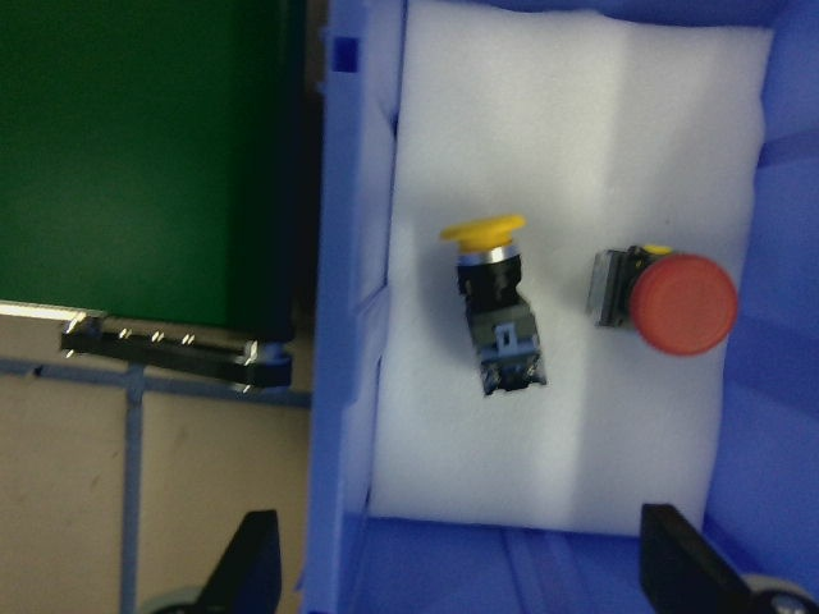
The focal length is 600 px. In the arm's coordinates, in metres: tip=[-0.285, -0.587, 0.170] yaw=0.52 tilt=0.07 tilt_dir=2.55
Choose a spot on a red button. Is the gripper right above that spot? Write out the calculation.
Red button: pixel (683, 299)
Going straight down, the gripper lands at: (445, 405)
Error right in the image ≈ 0.086 m
Error up in the image ≈ 0.055 m
Image right, in the arm's axes = (cos(yaw), sin(yaw)) = (cos(0.52), sin(0.52)) = (0.868, 0.497)
Image up, in the arm's axes = (-sin(yaw), cos(yaw)) = (-0.497, 0.868)
Move = error right × image right + error up × image up = 0.086 × (0.868, 0.497) + 0.055 × (-0.497, 0.868) = (0.047, 0.090) m
Target = tip + move = (-0.285, -0.587) + (0.047, 0.090) = (-0.238, -0.497) m
Length of the move = √(0.047² + 0.090²) = 0.102 m
Lined up (within 0.02 m)? 0.102 ≥ 0.02, so no
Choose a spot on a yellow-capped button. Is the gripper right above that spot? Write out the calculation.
Yellow-capped button: pixel (488, 233)
Going straight down, the gripper lands at: (445, 405)
Error right in the image ≈ 0.019 m
Error up in the image ≈ 0.084 m
Image right, in the arm's axes = (cos(yaw), sin(yaw)) = (cos(0.52), sin(0.52)) = (0.868, 0.497)
Image up, in the arm's axes = (-sin(yaw), cos(yaw)) = (-0.497, 0.868)
Move = error right × image right + error up × image up = 0.019 × (0.868, 0.497) + 0.084 × (-0.497, 0.868) = (-0.025, 0.082) m
Target = tip + move = (-0.285, -0.587) + (-0.025, 0.082) = (-0.310, -0.505) m
Length of the move = √((-0.025)² + 0.082²) = 0.086 m
Lined up (within 0.02 m)? 0.086 ≥ 0.02, so no
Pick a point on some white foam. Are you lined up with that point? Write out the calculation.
White foam: pixel (609, 131)
Going straight down, the gripper lands at: (445, 405)
Error right in the image ≈ 0.082 m
Error up in the image ≈ 0.133 m
Image right, in the arm's axes = (cos(yaw), sin(yaw)) = (cos(0.52), sin(0.52)) = (0.868, 0.497)
Image up, in the arm's axes = (-sin(yaw), cos(yaw)) = (-0.497, 0.868)
Move = error right × image right + error up × image up = 0.082 × (0.868, 0.497) + 0.133 × (-0.497, 0.868) = (0.005, 0.156) m
Target = tip + move = (-0.285, -0.587) + (0.005, 0.156) = (-0.280, -0.431) m
Length of the move = √(0.005² + 0.156²) = 0.156 m
Lined up (within 0.02 m)? 0.156 ≥ 0.02, so no
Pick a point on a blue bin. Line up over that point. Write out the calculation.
Blue bin: pixel (367, 563)
Going straight down, the gripper lands at: (445, 405)
Error right in the image ≈ -0.039 m
Error up in the image ≈ -0.068 m
Image right, in the arm's axes = (cos(yaw), sin(yaw)) = (cos(0.52), sin(0.52)) = (0.868, 0.497)
Image up, in the arm's axes = (-sin(yaw), cos(yaw)) = (-0.497, 0.868)
Move = error right × image right + error up × image up = -0.039 × (0.868, 0.497) + (-0.068) × (-0.497, 0.868) = (0.000, -0.078) m
Target = tip + move = (-0.285, -0.587) + (0.000, -0.078) = (-0.285, -0.665) m
Length of the move = √(0.000² + (-0.078)²) = 0.078 m
Lined up before moving (within 0.02 m)? 0.078 ≥ 0.02, so no
